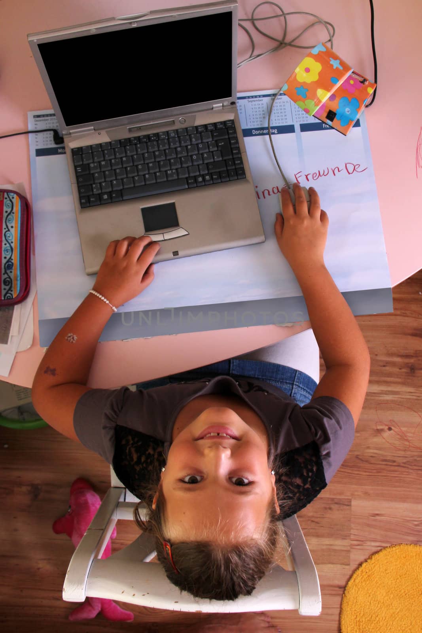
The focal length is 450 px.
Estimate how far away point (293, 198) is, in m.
0.832
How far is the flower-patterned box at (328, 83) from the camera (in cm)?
83.0
